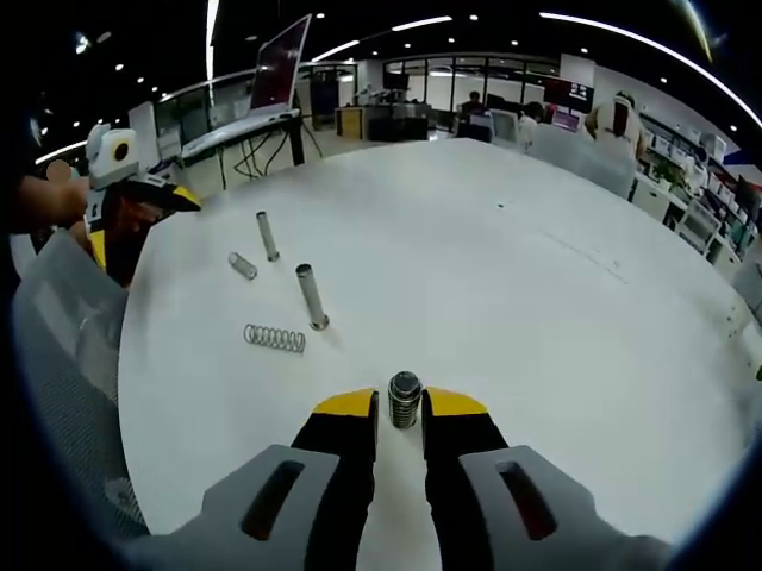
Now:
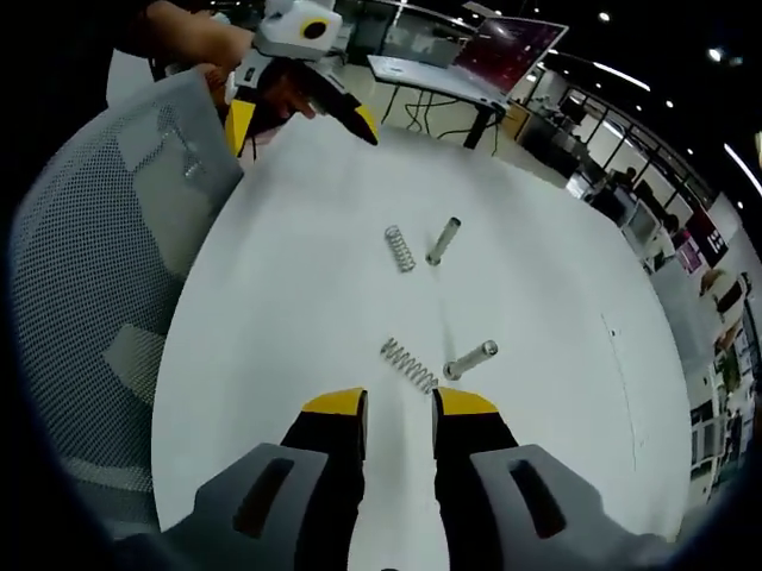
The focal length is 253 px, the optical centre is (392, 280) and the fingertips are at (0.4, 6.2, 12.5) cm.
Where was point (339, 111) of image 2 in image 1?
[168, 201]
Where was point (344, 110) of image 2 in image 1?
[169, 198]
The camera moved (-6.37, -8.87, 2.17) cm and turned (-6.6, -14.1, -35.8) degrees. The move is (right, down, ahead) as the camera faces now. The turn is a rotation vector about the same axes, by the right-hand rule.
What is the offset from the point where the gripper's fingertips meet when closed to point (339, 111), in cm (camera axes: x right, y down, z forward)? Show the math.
In image 1: (168, 201)
Lens distortion: too large to triangulate
Depth by eye ~ 22.0 cm
Right of the camera ~ -5.5 cm
Down from the camera ~ -17.9 cm
From the fingertips = (right, down, depth) - fingertips = (-5.5, -17.9, 22.0) - (0.4, 6.2, 12.5) = (-5.9, -24.1, 9.5) cm
Between the fingers? no
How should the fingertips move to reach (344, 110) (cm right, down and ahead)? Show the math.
In image 1: (169, 198)
Lens distortion: too large to triangulate
Depth by eye ~ 22.0 cm
Right of the camera ~ -5.0 cm
Down from the camera ~ -18.0 cm
From the fingertips = (right, down, depth) - fingertips = (-5.0, -18.0, 22.0) - (0.4, 6.2, 12.5) = (-5.4, -24.2, 9.5) cm
Between the fingers? no
